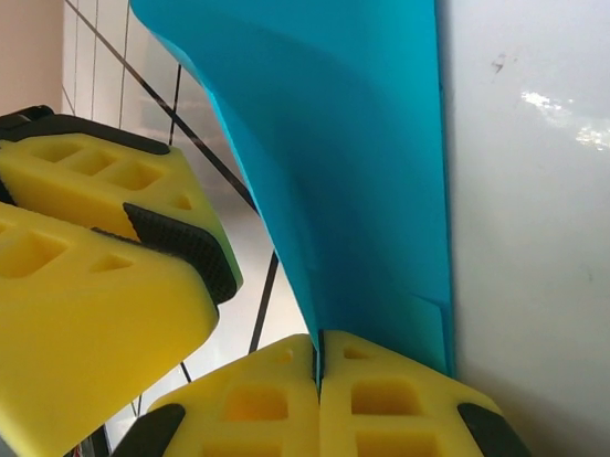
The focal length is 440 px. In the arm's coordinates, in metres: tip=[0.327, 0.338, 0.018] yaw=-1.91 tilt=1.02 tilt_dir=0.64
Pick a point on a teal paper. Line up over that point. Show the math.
Teal paper: at (302, 25)
Where the gripper would land: (319, 357)
Error right in the image ≈ 0.003 m
Error up in the image ≈ 0.071 m
Image right, in the arm's axes = (cos(yaw), sin(yaw)) = (cos(-1.91), sin(-1.91)) = (-0.333, -0.943)
Image up, in the arm's axes = (-sin(yaw), cos(yaw)) = (0.943, -0.333)
Move = error right × image right + error up × image up = 0.003 × (-0.333, -0.943) + 0.071 × (0.943, -0.333) = (0.066, -0.026) m
New position = tip + move = (0.327, 0.338) + (0.066, -0.026) = (0.393, 0.312) m
Distance to move = √(0.066² + (-0.026)²) = 0.071 m
Lined up before moving (within 0.02 m)? 0.071 ≥ 0.02, so no
